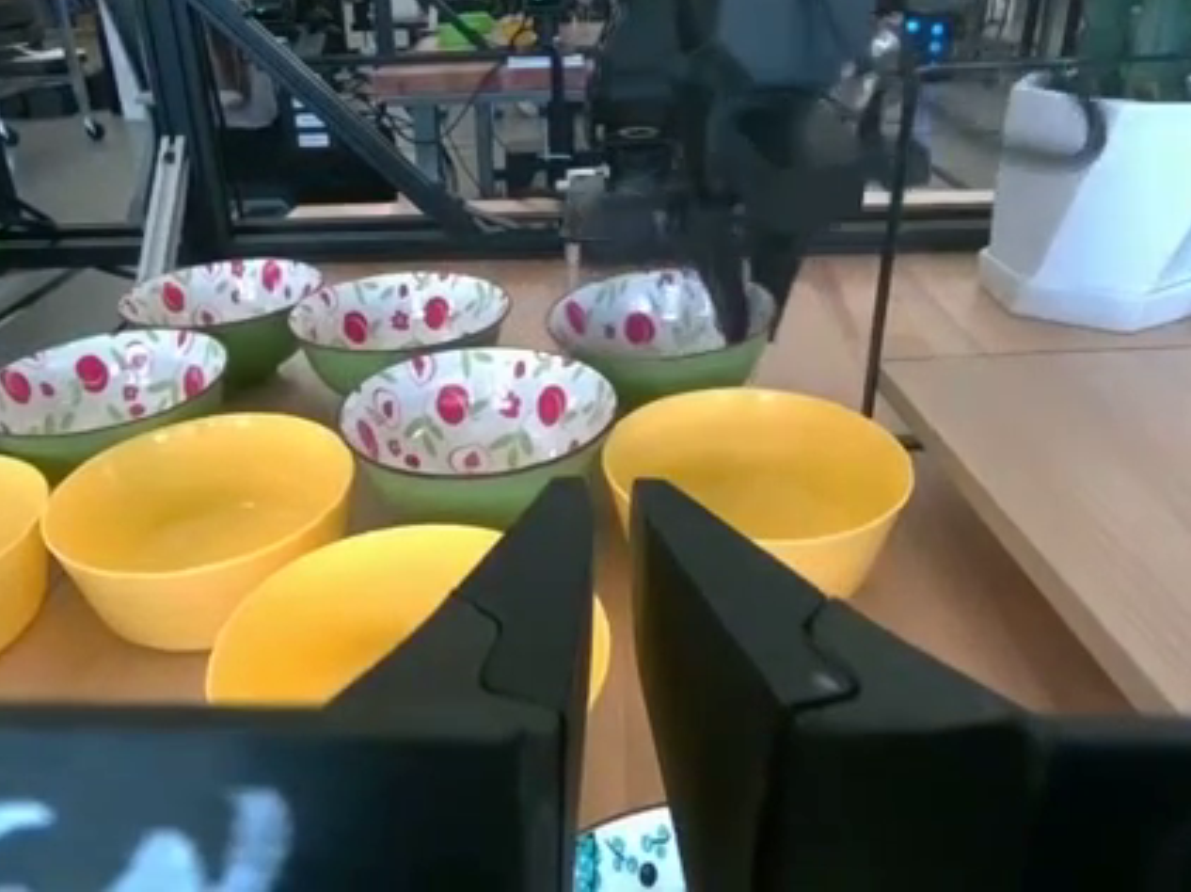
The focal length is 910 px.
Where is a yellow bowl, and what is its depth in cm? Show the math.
Position in the image: (190, 512)
Edge pixels: (91, 602), (304, 421)
Span in pixels = √((304 − 91)² + (602 − 421)²) = 280 px
Actual span ≈ 11.6 cm
Depth = focal length × actual span ÷ span in pixels = 910 × 11.6 ÷ 280 = 37.7 cm
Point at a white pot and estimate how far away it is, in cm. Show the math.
Position in the image: (1104, 227)
Edge pixels: (1096, 326), (1137, 104)
Span in pixels = √((1137 − 1096)² + (326 − 104)²) = 226 px
Actual span ≈ 13.8 cm
Depth = focal length × actual span ÷ span in pixels = 910 × 13.8 ÷ 226 = 55.6 cm
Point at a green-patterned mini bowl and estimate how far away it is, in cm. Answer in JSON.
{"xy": [371, 323], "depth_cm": 54.7}
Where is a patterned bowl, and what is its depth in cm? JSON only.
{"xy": [472, 424], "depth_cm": 44.2}
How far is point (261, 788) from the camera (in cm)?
3.3
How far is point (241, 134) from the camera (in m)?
0.767
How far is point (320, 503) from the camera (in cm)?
40.0
